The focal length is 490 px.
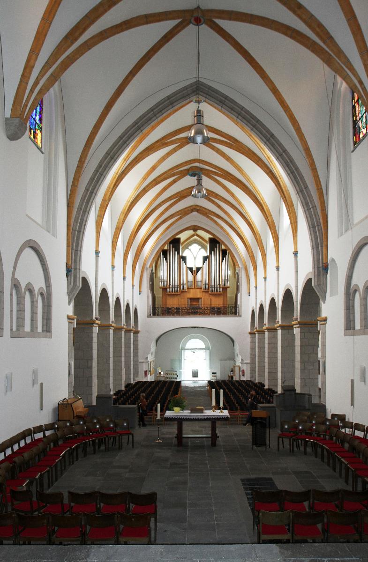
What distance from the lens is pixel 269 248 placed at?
82.0 ft

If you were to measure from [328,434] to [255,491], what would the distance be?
5799 mm

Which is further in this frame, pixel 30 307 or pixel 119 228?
pixel 119 228

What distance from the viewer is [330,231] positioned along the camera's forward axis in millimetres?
15055

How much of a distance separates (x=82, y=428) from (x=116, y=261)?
13.3 meters

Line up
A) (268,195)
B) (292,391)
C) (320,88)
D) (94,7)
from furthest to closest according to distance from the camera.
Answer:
(268,195) > (292,391) > (320,88) > (94,7)

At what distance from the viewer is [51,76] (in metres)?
10.8

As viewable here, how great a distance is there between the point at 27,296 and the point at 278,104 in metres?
8.93

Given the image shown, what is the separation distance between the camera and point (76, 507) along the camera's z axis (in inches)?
279

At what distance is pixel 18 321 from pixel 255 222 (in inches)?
682

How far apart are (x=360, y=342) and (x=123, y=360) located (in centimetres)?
1550

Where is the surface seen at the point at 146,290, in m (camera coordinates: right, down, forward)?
(-2.65, 0.67, 34.41)

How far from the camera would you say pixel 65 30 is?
10.6 meters

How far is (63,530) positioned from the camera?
20.6 ft

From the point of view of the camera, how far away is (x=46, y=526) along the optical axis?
6.31 metres

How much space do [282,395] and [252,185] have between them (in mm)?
9984

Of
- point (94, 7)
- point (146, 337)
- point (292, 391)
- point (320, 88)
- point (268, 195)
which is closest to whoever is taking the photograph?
point (94, 7)

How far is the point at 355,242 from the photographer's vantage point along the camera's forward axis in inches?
496

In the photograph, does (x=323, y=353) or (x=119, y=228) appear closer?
(x=323, y=353)

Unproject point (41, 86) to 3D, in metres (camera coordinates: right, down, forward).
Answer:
(-3.08, -4.21, 10.66)

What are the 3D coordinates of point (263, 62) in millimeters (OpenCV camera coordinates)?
(2160, -5975, 13461)

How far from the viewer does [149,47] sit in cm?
1344

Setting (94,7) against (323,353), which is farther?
(323,353)
